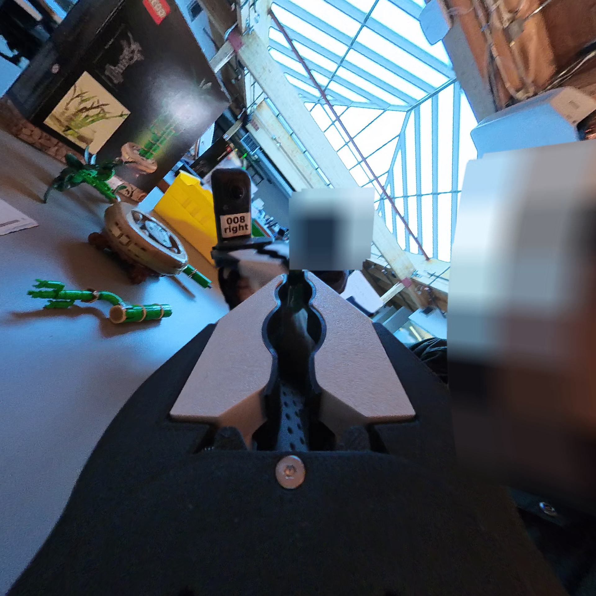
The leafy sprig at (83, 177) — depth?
30.0 cm

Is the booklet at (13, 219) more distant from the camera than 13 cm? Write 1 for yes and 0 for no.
1

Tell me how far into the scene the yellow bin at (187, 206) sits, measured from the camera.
54.0 cm

